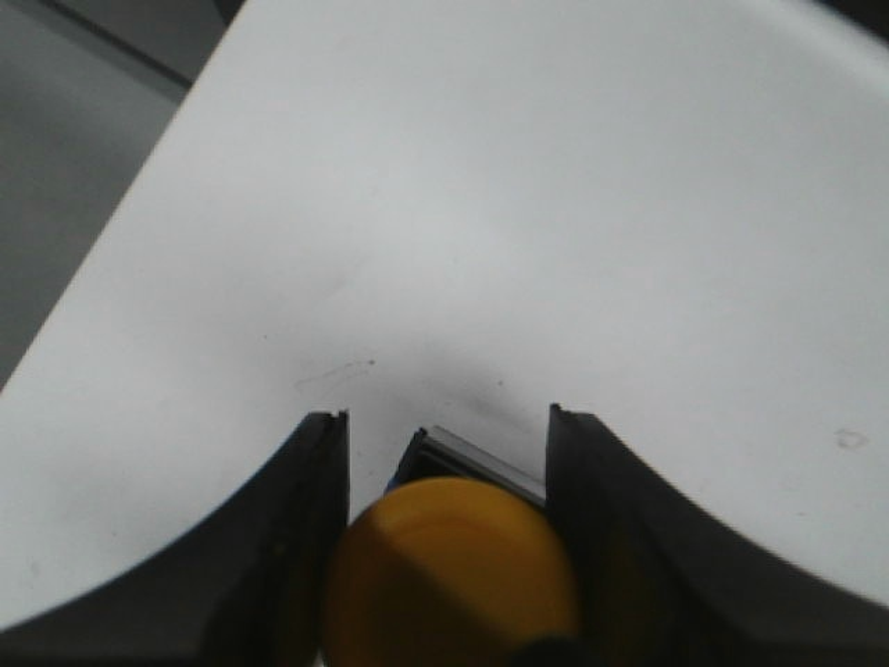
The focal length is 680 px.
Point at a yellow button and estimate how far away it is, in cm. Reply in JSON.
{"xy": [453, 570], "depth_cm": 10.1}
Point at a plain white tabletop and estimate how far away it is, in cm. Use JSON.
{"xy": [557, 210], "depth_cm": 21.6}
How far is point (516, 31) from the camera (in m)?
0.220
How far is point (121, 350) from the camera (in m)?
0.203
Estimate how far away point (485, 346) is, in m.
0.211
